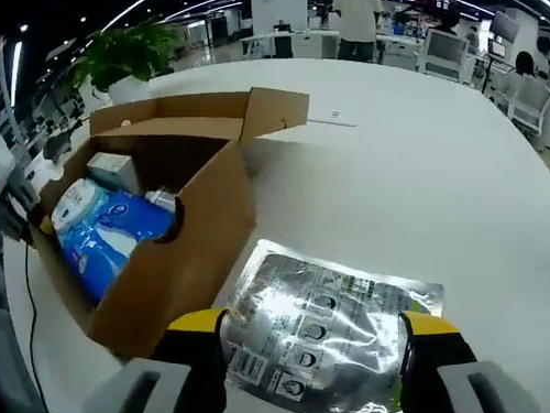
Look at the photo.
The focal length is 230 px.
Operator: Depth estimate for the white tabletop @ (464, 205), please. Give it in cm. Tell me briefly.
Robot: Looks like 20 cm.
Operator: Tell me the distance from the viewpoint to point (439, 221). Give it in cm. Tell me briefly.
Robot: About 19 cm.
Operator: Give me the range from the camera to point (292, 283). Give it in cm. Tell me briefly.
Robot: 17 cm, roughly.
Operator: Not the pixel distance, the real one: how far is the white tabletop @ (464, 205) from point (319, 347)? Give it in cm. Tell me briefly.
Robot: roughly 22 cm
